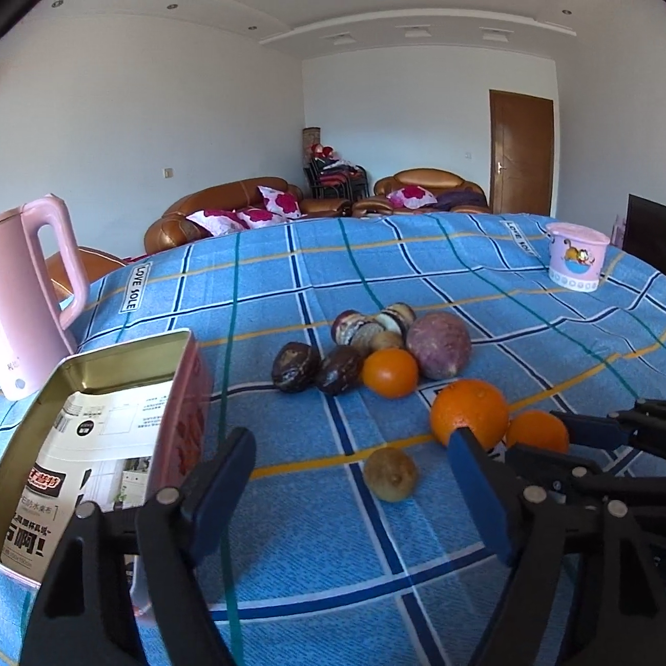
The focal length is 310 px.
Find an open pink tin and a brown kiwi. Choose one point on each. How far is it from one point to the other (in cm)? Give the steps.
Open pink tin: pixel (104, 359), depth ≈ 21.0 cm
Brown kiwi: pixel (391, 474), depth ≈ 14.0 cm
Offset in the image plane ≈ 23.9 cm
Depth offset = 21.0 - 14.0 = 7.0 cm
Total distance = sqrt(offset in the image plane^2 + depth offset^2) = sqrt(23.9^2 + 7.0^2) = 24.9 cm
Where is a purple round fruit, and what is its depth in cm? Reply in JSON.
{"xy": [438, 346], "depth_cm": 20.3}
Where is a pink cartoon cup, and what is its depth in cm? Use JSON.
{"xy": [578, 256], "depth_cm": 33.8}
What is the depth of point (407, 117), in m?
3.271
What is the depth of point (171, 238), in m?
1.975
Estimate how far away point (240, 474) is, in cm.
9.1
